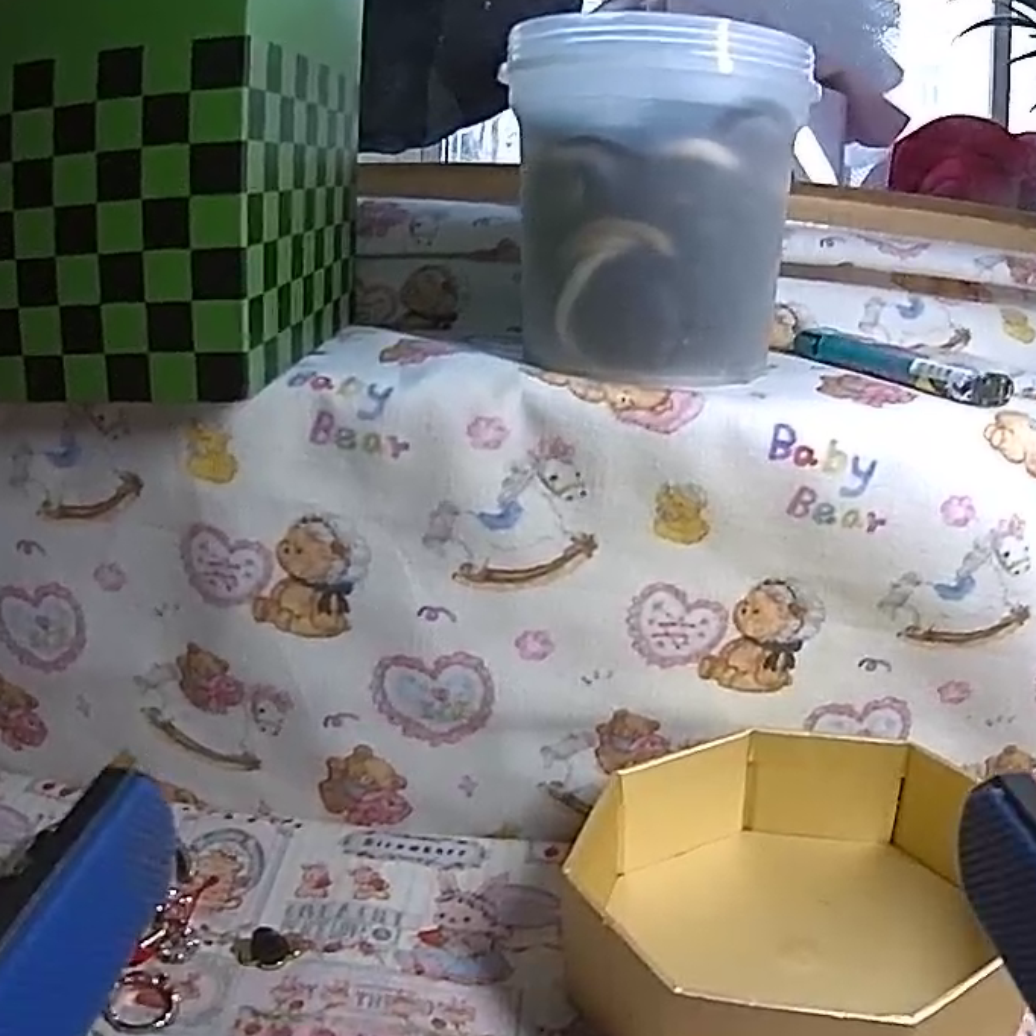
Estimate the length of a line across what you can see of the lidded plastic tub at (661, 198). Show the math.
Physical size ~ 7.8 cm
Edge pixels: (520, 196), (789, 196)
Size in the image = 789 - 520 = 269 px
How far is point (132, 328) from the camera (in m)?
0.22
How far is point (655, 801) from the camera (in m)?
0.26
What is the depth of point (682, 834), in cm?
27.1
